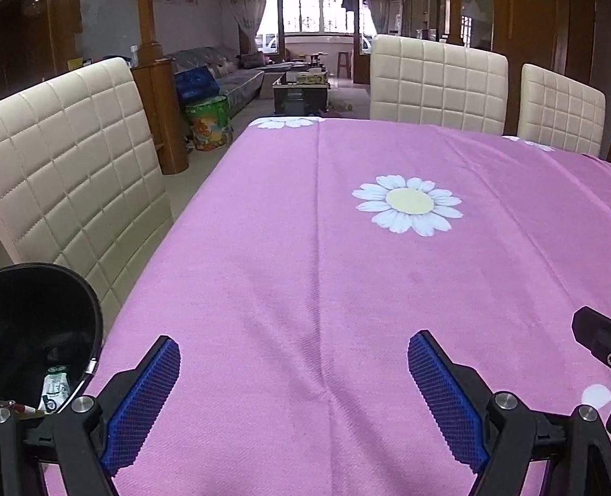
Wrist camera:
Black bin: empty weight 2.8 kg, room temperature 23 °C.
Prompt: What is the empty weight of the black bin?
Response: 2.8 kg

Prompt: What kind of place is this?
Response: It is the inside of a home, with a dining table and a living area behind it.

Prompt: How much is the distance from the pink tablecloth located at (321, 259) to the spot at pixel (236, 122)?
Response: 335.8 centimetres

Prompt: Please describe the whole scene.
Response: A table with a pink, daisy-patterned cloth fills most of the view, and quilted cream chairs stand around it. A black bin with some items inside is at the left, and two blue-padded gripper fingers reach in from the bottom. In the background there is a living area with a grey sofa and bright windows.

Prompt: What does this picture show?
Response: A robot gripper with blue-padded fingers is held over a table covered by a pink cloth with white daisies, with cream chairs around it.

